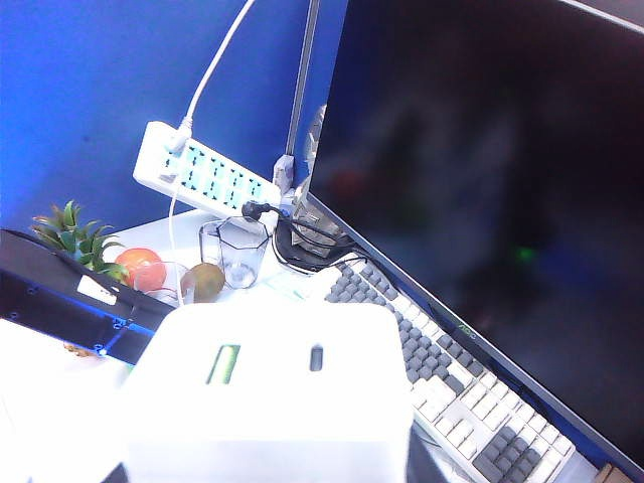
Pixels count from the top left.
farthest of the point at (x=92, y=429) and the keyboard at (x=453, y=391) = the keyboard at (x=453, y=391)
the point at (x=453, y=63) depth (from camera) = 44.6 cm
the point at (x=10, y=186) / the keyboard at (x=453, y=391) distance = 68.7 cm
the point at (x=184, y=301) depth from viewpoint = 65.3 cm
